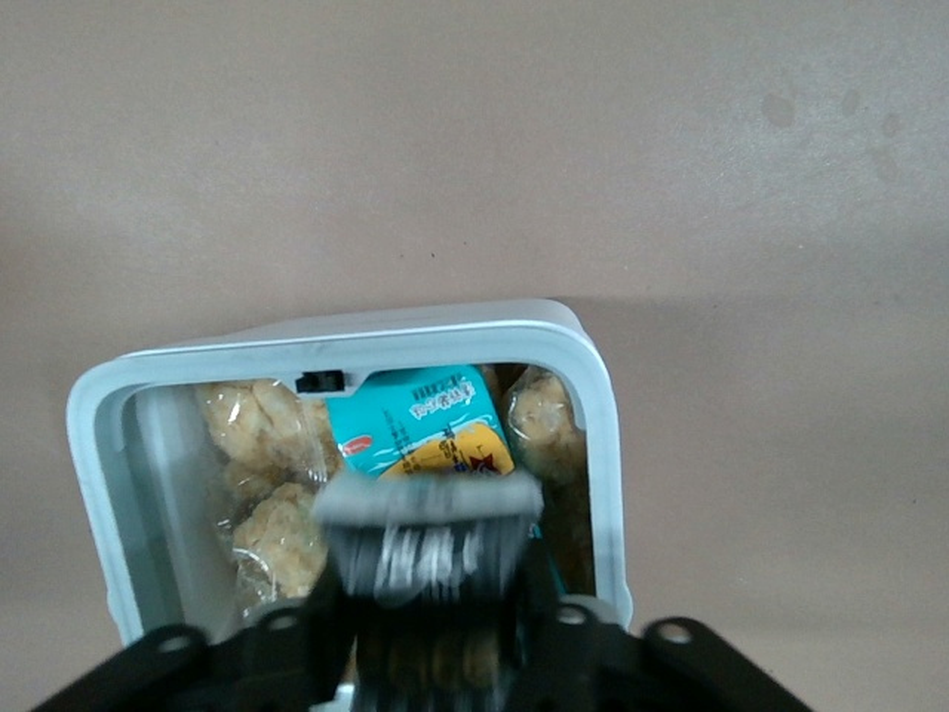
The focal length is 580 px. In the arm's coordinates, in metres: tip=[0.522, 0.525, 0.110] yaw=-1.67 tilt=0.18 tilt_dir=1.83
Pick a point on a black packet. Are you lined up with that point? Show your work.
Black packet: at (426, 534)
Going straight down, the gripper lands at: (440, 567)
Gap right in the picture: about 0.003 m
Gap up in the picture: about 0.022 m
Picture right, in the arm's axes = (cos(yaw), sin(yaw)) = (cos(-1.67), sin(-1.67)) = (-0.099, -0.995)
Picture up, in the arm's axes = (-sin(yaw), cos(yaw)) = (0.995, -0.099)
Move = gap right * picture right + gap up * picture up = 0.003 * (-0.099, -0.995) + 0.022 * (0.995, -0.099) = (0.022, -0.005) m
Target = tip + move = (0.522, 0.525) + (0.022, -0.005) = (0.544, 0.520) m
Distance to move = sqrt(0.022^2 + (-0.005)^2) = 0.023 m
Lined up (within 0.02 m)? 0.023 >= 0.02, so no
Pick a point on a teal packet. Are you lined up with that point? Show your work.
Teal packet: at (429, 422)
Going straight down, the gripper lands at: (440, 567)
Gap right in the picture: about -0.002 m
Gap up in the picture: about 0.043 m
Picture right, in the arm's axes = (cos(yaw), sin(yaw)) = (cos(-1.67), sin(-1.67)) = (-0.099, -0.995)
Picture up, in the arm's axes = (-sin(yaw), cos(yaw)) = (0.995, -0.099)
Move = gap right * picture right + gap up * picture up = -0.002 * (-0.099, -0.995) + 0.043 * (0.995, -0.099) = (0.043, -0.002) m
Target = tip + move = (0.522, 0.525) + (0.043, -0.002) = (0.565, 0.523) m
Distance to move = sqrt(0.043^2 + (-0.002)^2) = 0.043 m
Lined up (within 0.02 m)? 0.043 >= 0.02, so no
